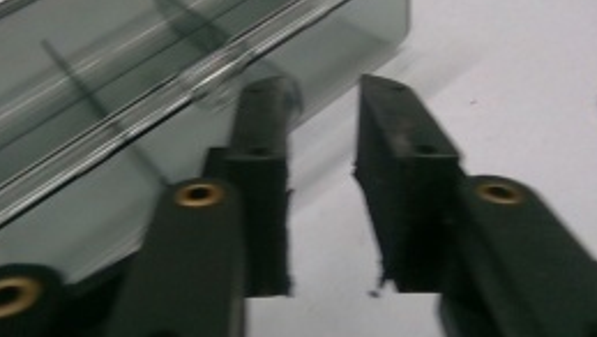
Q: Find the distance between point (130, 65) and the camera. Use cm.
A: about 24.8 centimeters
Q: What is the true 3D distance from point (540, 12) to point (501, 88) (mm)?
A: about 53 millimeters
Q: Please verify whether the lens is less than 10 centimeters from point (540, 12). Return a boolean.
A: false
